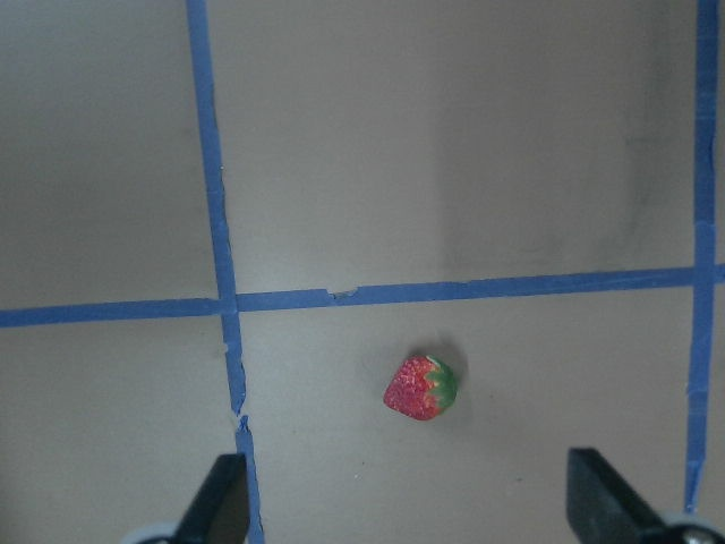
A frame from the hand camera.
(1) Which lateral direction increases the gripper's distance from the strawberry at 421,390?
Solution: left
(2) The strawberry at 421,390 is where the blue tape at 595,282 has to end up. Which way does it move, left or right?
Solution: left
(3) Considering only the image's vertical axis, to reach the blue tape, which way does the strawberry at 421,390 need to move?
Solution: up
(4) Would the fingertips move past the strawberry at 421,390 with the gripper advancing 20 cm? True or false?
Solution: True.
